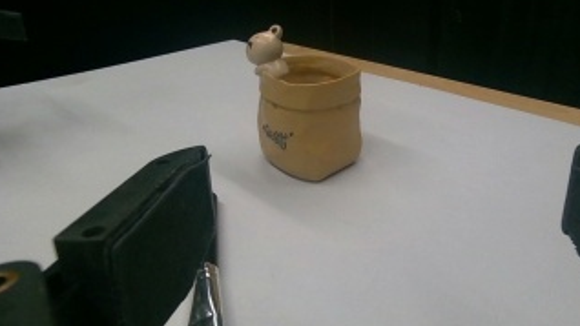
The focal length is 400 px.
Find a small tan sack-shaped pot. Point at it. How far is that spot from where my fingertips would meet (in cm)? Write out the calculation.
Where the fingertips would meet: pixel (382, 159), depth ≈ 11.2 cm
Small tan sack-shaped pot: pixel (310, 139), depth ≈ 27.8 cm
Forward = object depth - fingertip depth = 27.8 - 11.2 = 16.6 cm
Right of the fingertips ≈ -3.7 cm
Down from the fingertips ≈ -0.5 cm
Straight-line distance = sqrt(forward^2 + right^2 + down^2) = sqrt(16.6^2 + (-3.7)^2 + (-0.5)^2) = 17.0 cm
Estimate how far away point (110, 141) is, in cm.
36.3
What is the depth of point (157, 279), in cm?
6.8
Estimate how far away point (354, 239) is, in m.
0.242
